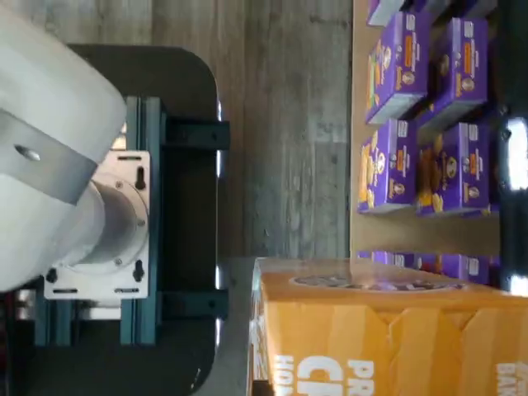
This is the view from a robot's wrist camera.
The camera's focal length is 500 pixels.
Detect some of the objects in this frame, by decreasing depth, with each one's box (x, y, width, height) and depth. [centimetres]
purple box: [414, 253, 27, 21]; 91.7 cm
purple box: [417, 123, 72, 92]; 82.9 cm
purple box: [417, 18, 71, 123]; 81.6 cm
purple box: [366, 12, 64, 112]; 81.5 cm
purple box: [358, 120, 59, 93]; 80.1 cm
purple box: [441, 254, 49, 31]; 78.7 cm
purple box: [372, 251, 43, 18]; 78.6 cm

